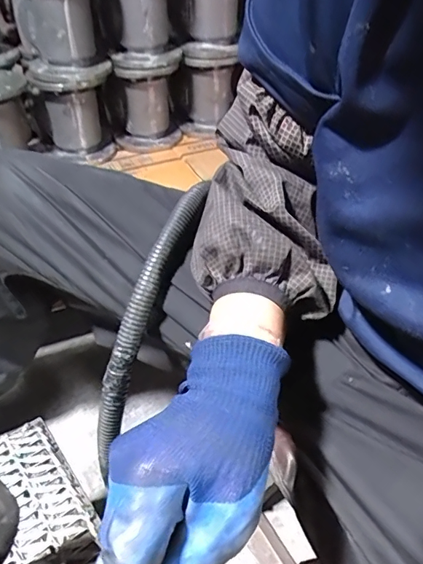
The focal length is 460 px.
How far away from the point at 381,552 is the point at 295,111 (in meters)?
0.266

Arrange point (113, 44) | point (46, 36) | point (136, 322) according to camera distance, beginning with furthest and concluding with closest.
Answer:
point (113, 44)
point (46, 36)
point (136, 322)

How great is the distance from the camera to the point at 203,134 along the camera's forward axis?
48.74 inches

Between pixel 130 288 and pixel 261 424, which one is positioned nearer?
pixel 261 424

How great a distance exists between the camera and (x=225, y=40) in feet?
3.666

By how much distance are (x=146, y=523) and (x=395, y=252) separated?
0.569ft

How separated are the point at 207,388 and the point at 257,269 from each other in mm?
84

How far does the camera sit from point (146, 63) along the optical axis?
1055mm

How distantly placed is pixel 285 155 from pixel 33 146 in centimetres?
108.1

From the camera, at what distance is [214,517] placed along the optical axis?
212mm

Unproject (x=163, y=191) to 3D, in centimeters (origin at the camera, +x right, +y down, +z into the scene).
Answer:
(-4.9, -9.1, 46.4)

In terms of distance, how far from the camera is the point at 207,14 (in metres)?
1.061

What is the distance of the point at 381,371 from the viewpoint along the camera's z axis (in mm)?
297

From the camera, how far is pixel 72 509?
41.9cm

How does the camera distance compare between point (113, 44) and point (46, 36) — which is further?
point (113, 44)

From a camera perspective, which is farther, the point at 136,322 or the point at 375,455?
the point at 136,322

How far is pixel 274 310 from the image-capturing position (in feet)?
0.924

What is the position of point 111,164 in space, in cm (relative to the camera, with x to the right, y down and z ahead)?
(-25.0, -29.2, 114.3)

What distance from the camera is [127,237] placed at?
42.3 cm

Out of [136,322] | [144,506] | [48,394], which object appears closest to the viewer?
[144,506]

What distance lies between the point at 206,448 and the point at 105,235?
0.254m

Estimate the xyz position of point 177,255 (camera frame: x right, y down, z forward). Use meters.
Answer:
(-0.029, -0.022, 0.384)

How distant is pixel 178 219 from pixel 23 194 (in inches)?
6.31
